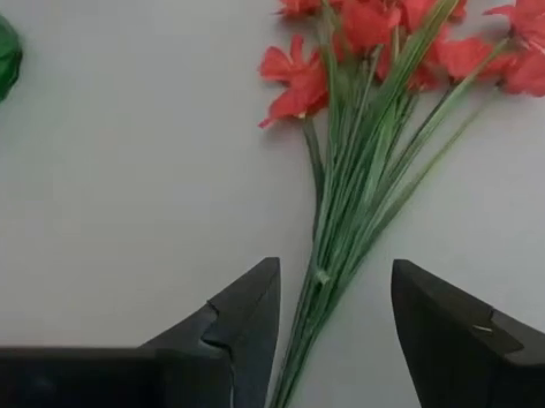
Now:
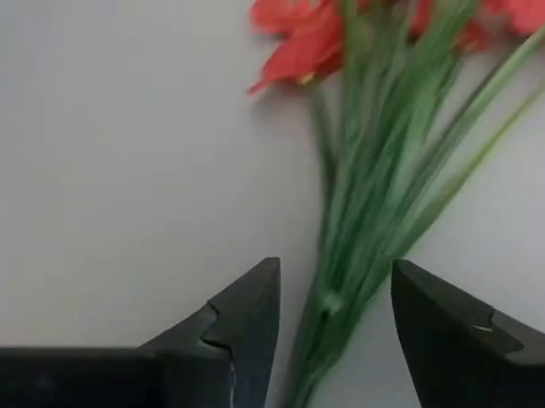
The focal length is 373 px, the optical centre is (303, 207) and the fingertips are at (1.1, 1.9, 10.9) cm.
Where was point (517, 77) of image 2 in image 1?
[457, 108]
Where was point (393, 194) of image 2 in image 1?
[365, 198]
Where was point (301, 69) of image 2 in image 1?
[298, 108]
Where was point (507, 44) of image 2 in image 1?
[448, 85]
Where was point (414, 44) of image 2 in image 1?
[379, 88]
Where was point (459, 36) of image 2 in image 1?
[411, 81]
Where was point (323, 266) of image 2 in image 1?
[316, 251]
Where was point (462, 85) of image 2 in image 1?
[416, 116]
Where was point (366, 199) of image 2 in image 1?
[345, 203]
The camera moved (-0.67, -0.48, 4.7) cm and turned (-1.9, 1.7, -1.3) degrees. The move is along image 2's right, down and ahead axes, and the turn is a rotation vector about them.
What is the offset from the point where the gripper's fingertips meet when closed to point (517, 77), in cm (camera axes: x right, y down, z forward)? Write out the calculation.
Match in image 1: (457, 108)
Lens distortion: small
With the camera's turn undone = (457, 108) rotated by (1.9, -1.7, 1.3) degrees = (448, 99)
Parallax in x = 448 − 517 = -69 px
Pixels from centre = 448 − 303 = 145 px
Depth = (focal length × move right − pixels from centre × move ahead) ÷ parallax = (373 × (-0.67) − 145 × 4.7) ÷ (-69) = (-249.91 − 681.5) ÷ (-69) = -931.41 ÷ (-69) = 13.5 cm
Right of the camera = (x − centre x) × depth ÷ focal length = (517 − 303) × 13.5 ÷ 373 = 7.7 cm
Down from the camera = (y − centre y) × depth ÷ focal length = (77 − 207) × 13.5 ÷ 373 = -4.7 cm
Offset = (right, down, depth) − fingertips = (7.7, -4.7, 13.5) − (1.1, 1.9, 10.9) = (6.6, -6.6, 2.6) cm
If I closed now, would that point be between the fingertips? no
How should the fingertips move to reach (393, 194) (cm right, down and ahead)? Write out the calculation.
Match in image 1: (365, 198)
Lens distortion: small
With the camera's turn undone = (365, 198) rotated by (1.9, -1.7, 1.3) degrees = (354, 187)
Parallax in x = 354 − 393 = -39 px
Pixels from centre = 354 − 303 = 51 px
Depth = (focal length × move right − pixels from centre × move ahead) ÷ parallax = (373 × (-0.67) − 51 × 4.7) ÷ (-39) = (-249.91 − 239.7) ÷ (-39) = -489.61 ÷ (-39) = 12.6 cm
Right of the camera = (x − centre x) × depth ÷ focal length = (393 − 303) × 12.6 ÷ 373 = 3.0 cm
Down from the camera = (y − centre y) × depth ÷ focal length = (194 − 207) × 12.6 ÷ 373 = -0.4 cm
Offset = (right, down, depth) − fingertips = (3.0, -0.4, 12.6) − (1.1, 1.9, 10.9) = (1.9, -2.3, 1.7) cm
If I closed now, would that point be between the fingertips? no
